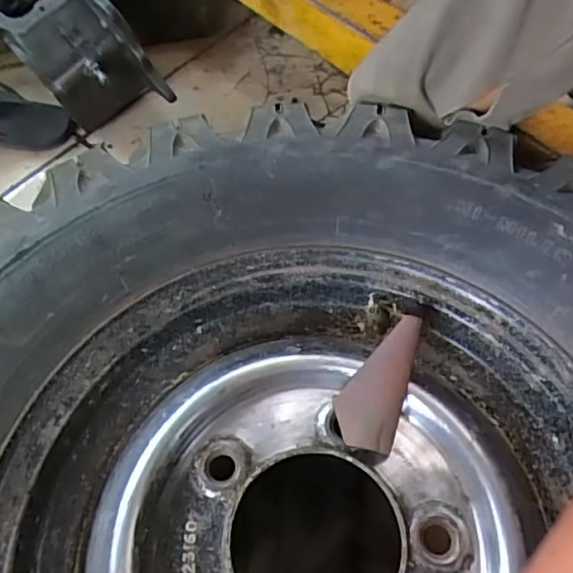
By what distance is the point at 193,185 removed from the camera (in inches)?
18.38

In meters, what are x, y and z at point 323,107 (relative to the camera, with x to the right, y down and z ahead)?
(0.054, -0.265, 0.814)

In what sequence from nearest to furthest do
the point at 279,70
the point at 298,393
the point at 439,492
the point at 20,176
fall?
1. the point at 439,492
2. the point at 298,393
3. the point at 20,176
4. the point at 279,70

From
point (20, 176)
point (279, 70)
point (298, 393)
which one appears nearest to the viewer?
point (298, 393)

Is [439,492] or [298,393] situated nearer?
[439,492]

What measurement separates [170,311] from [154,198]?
0.096m

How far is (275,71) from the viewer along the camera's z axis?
0.858 meters

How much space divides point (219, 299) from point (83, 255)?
4.45 inches

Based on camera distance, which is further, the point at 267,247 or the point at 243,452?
the point at 267,247

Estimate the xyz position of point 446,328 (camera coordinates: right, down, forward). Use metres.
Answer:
(0.133, 0.035, 0.456)

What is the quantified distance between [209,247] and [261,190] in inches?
2.59

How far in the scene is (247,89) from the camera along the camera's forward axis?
0.851 m

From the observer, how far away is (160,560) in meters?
0.365

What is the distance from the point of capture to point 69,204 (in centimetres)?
45.9

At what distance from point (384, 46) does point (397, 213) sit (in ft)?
0.503

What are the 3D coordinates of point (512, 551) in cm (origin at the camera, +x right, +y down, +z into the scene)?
(14.4, 16.9, 35.0)

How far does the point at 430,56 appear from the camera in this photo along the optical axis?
469 millimetres

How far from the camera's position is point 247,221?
464 millimetres

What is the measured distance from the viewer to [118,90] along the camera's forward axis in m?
0.723

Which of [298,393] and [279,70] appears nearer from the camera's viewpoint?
[298,393]

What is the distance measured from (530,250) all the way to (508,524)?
202 millimetres

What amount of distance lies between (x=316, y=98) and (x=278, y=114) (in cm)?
31.7

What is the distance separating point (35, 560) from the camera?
37.7cm
